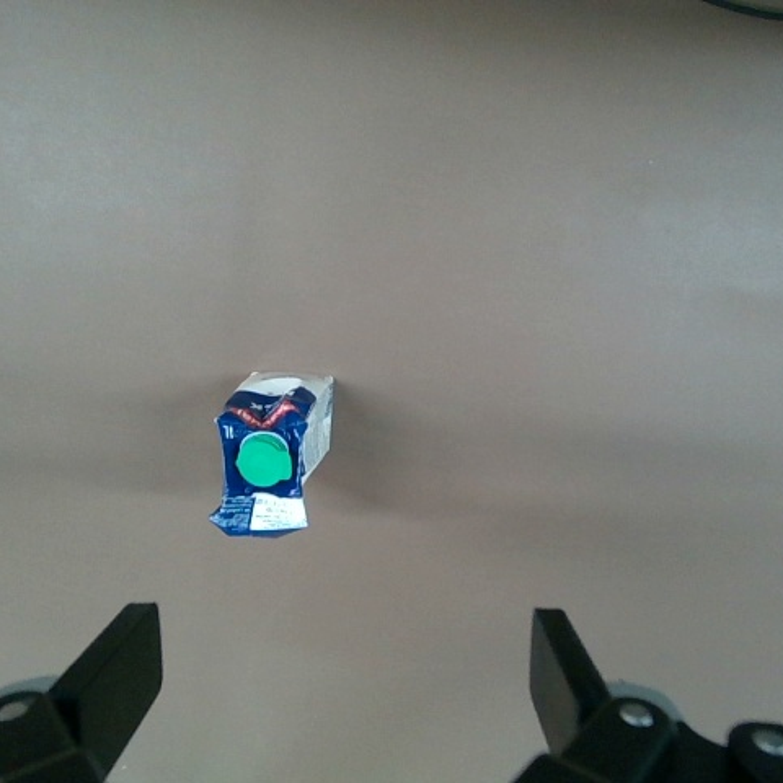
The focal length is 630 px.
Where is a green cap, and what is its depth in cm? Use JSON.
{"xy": [265, 460], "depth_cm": 39.8}
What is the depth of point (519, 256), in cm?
56.1
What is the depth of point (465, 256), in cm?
55.9
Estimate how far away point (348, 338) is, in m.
0.569
